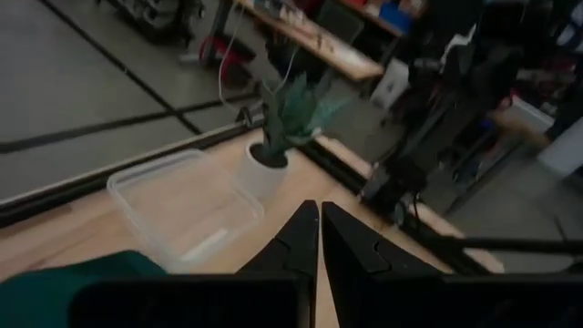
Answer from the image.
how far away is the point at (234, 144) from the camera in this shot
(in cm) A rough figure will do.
Approx. 68 cm.
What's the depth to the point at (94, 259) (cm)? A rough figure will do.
Approx. 36 cm.
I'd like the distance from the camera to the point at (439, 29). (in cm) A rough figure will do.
Approx. 384 cm.
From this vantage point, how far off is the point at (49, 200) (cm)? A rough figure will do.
Approx. 38 cm.
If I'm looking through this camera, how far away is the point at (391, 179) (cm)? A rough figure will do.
Approx. 69 cm.
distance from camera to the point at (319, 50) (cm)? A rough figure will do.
Approx. 226 cm.
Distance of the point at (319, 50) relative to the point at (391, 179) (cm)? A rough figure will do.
Approx. 182 cm.
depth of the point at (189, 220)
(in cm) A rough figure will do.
Approx. 47 cm.
